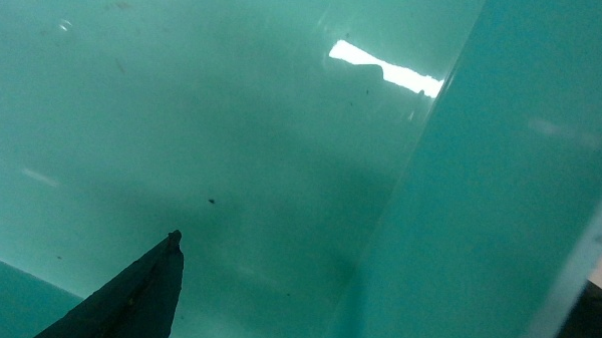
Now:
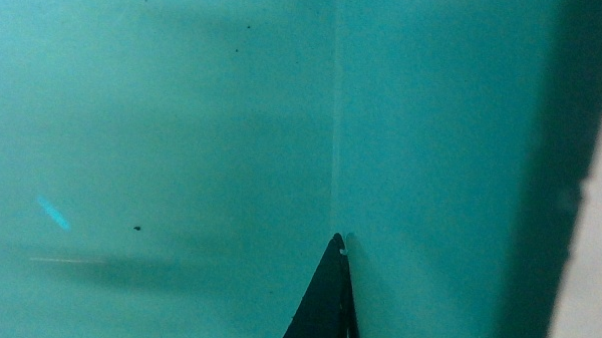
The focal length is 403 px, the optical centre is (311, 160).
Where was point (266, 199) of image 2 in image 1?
[292, 270]
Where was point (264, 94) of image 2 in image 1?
[317, 190]
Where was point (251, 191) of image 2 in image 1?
[282, 260]
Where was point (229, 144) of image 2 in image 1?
[277, 219]
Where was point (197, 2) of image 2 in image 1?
[290, 109]
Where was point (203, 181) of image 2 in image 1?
[247, 241]
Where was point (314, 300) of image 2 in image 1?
on the gripper
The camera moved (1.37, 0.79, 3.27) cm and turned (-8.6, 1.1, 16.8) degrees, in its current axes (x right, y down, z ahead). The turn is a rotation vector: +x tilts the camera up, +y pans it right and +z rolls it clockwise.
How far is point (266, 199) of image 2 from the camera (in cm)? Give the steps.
Match in image 1: (292, 270)
Lens distortion: small
Without the rotation = (292, 270) rotated by (8.6, -1.1, -16.8) degrees = (308, 210)
Disparity in x = 308 - 266 = 42 px
Pixels from centre = 308 - 311 = -3 px
Depth = (focal length * move right - pixels from centre * move ahead) / disparity = (403 * 1.37 - (-3) * 3.27) / 42 = (552.11 - (-9.81)) / 42 = 561.92 / 42 = 13.4 cm
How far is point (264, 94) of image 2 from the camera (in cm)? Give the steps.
Match in image 1: (317, 190)
Lens distortion: small
Without the rotation = (317, 190) rotated by (8.6, -1.1, -16.8) degrees = (309, 128)
Disparity in x = 309 - 264 = 45 px
Pixels from centre = 309 - 311 = -2 px
Depth = (focal length * move right - pixels from centre * move ahead) / disparity = (403 * 1.37 - (-2) * 3.27) / 45 = (552.11 - (-6.54)) / 45 = 558.65 / 45 = 12.4 cm
